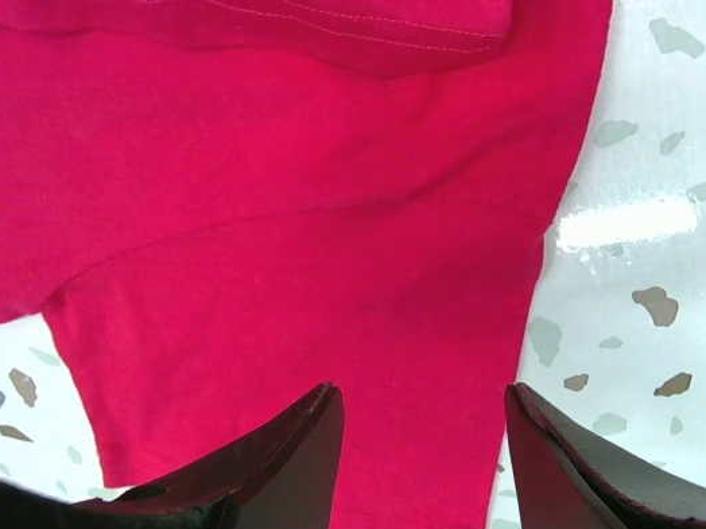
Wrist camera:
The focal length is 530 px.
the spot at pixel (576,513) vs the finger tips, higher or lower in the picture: lower
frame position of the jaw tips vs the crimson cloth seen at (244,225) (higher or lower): lower
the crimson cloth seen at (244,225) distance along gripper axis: 8 cm
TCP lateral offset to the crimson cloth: left 7 cm
